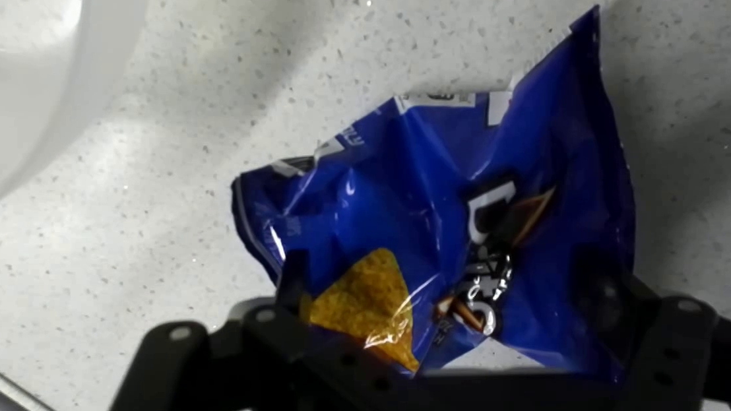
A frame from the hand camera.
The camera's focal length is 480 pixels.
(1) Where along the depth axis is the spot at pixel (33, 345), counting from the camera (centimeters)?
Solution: 26.3 centimeters or so.
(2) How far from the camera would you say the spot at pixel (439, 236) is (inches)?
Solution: Around 6.5 inches.
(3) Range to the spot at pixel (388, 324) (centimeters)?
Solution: About 16.8 centimeters.
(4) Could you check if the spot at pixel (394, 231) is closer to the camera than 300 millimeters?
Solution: yes
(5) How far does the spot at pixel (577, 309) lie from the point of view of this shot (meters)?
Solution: Its depth is about 0.157 meters.
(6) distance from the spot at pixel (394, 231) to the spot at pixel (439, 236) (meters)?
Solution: Somewhere around 0.015 meters.
